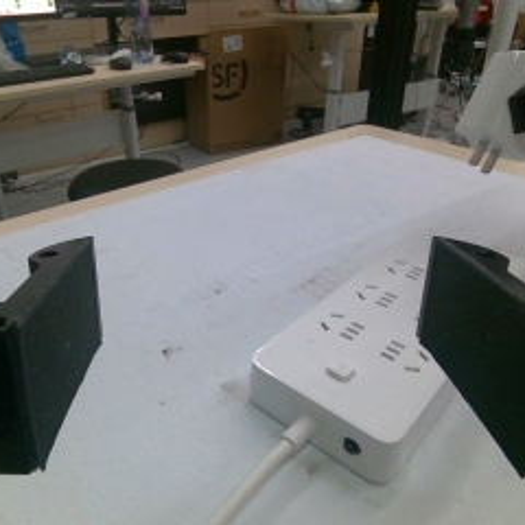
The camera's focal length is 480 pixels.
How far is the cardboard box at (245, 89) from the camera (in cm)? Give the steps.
Real span ≈ 58.1 cm
Opposite edges: (187, 89), (283, 89)
Apparent span = 283 - 187 = 96 px
Distance from the camera = focal length × real span / apparent span = 480 × 58.1 / 96 = 290.5 cm
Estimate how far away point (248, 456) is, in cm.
24.1
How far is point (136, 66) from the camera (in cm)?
159.3
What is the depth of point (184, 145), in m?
2.867
